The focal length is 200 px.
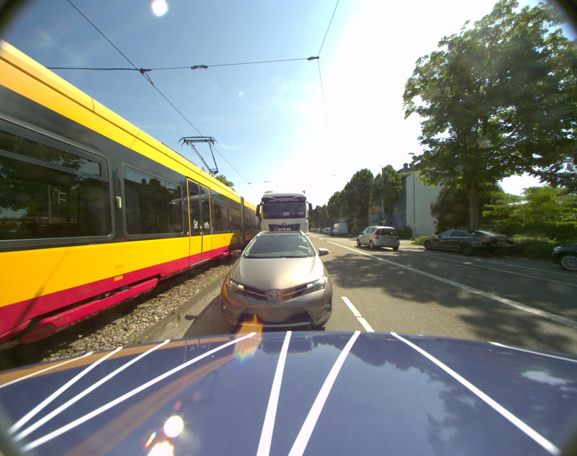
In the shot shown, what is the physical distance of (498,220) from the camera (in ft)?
58.7

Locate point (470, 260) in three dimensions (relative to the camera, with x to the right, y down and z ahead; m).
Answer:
(9.33, 1.54, 10.45)

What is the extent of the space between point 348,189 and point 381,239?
31586 mm

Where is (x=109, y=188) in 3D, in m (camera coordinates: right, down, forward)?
(-4.80, -1.12, 5.39)

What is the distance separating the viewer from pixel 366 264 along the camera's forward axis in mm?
8754

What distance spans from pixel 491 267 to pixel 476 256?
422cm

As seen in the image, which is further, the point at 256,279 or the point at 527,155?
the point at 527,155

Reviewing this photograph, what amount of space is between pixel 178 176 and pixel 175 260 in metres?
2.06

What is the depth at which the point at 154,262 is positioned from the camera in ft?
13.4

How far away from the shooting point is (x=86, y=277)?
107 inches

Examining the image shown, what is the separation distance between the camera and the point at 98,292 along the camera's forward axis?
2892 mm

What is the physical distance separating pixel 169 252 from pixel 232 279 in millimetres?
2295

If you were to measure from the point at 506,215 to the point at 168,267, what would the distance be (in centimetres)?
2582

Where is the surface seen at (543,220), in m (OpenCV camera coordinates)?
(18.39, -0.72, 14.69)

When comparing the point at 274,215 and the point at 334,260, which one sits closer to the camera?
the point at 334,260

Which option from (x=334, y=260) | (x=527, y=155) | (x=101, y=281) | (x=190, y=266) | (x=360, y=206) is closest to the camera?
(x=101, y=281)

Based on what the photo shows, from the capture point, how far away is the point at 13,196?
6.71 ft

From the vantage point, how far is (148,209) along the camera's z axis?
427cm

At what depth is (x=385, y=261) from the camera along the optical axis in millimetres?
9303

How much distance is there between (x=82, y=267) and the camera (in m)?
2.65

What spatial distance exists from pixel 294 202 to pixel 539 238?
16549 mm

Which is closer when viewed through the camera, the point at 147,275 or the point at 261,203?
the point at 147,275

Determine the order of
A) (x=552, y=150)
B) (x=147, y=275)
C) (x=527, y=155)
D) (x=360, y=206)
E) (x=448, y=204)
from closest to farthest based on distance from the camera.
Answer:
(x=147, y=275) → (x=552, y=150) → (x=527, y=155) → (x=448, y=204) → (x=360, y=206)
